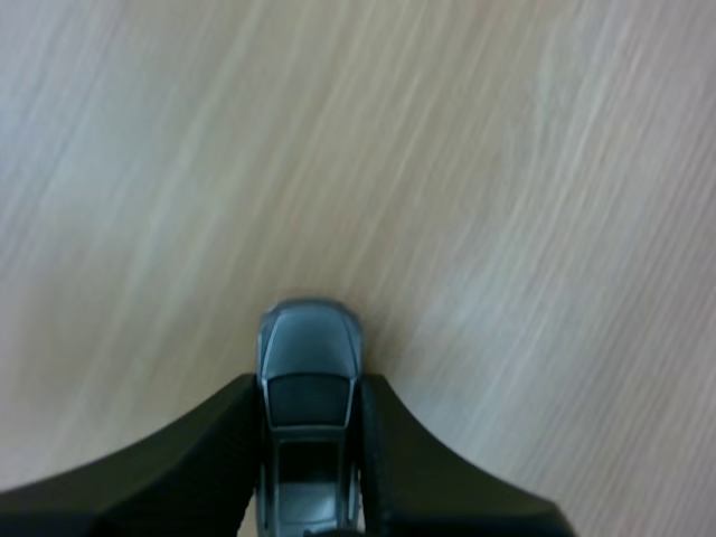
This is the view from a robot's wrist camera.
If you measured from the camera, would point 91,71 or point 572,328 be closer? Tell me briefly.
Point 91,71 is the nearer one.

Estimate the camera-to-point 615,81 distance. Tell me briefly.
Estimated at 0.128 m.

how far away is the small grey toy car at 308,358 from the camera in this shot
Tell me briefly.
The small grey toy car at 308,358 sits about 0.106 m away.

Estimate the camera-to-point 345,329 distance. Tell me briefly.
About 0.108 m.

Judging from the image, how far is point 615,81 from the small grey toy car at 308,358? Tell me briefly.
0.120 m or so.

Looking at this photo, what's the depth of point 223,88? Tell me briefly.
0.116 m from the camera.

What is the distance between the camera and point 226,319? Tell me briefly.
Around 0.124 m.

